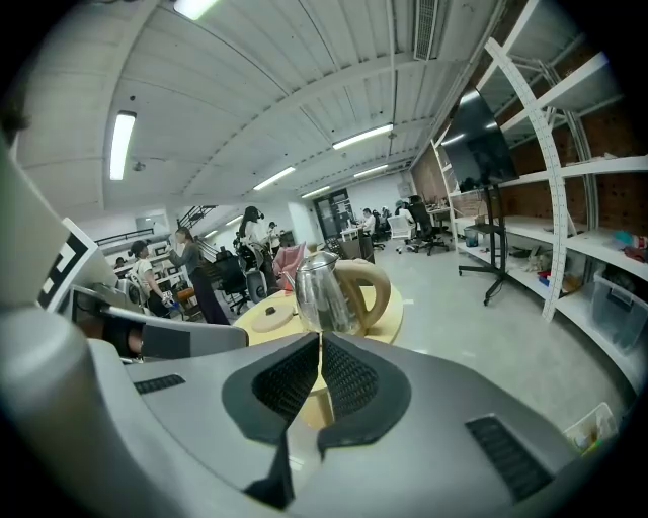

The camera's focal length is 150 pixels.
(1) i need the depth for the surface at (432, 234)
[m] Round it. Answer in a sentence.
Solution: Looking through the camera, the surface at (432, 234) is about 2.4 metres away.
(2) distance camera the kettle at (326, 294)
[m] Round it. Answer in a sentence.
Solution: The range from the camera to the kettle at (326, 294) is 0.3 metres.
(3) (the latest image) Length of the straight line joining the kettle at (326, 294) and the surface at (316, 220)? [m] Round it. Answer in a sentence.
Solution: The Euclidean distance from the kettle at (326, 294) to the surface at (316, 220) measures 5.2 metres.
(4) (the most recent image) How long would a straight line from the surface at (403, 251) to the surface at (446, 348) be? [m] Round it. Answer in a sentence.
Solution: A straight line from the surface at (403, 251) to the surface at (446, 348) would be 2.8 metres long.
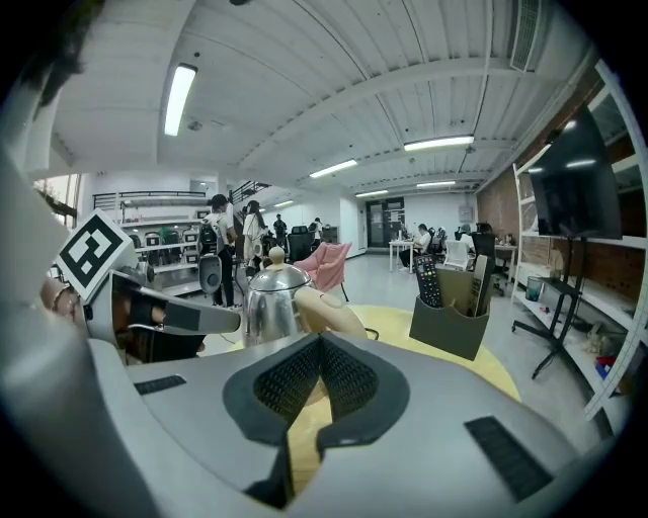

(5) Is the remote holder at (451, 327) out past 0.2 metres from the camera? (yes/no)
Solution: Yes.
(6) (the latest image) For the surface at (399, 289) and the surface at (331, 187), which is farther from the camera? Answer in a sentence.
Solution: When the surface at (399, 289) and the surface at (331, 187) are compared by camera distance, the farther is the surface at (331, 187).
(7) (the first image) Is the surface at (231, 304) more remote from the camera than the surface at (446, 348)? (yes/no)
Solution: Yes.
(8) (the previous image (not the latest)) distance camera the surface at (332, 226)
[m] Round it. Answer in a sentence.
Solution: The camera is separated from the surface at (332, 226) by 5.2 metres.
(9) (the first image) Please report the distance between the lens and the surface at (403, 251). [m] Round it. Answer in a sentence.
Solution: The camera depth at the surface at (403, 251) is 3.2 metres.
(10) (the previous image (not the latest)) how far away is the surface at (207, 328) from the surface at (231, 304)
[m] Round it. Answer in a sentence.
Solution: Measured in 3D, the distance from the surface at (231, 304) to the surface at (207, 328) is 3.6 metres.
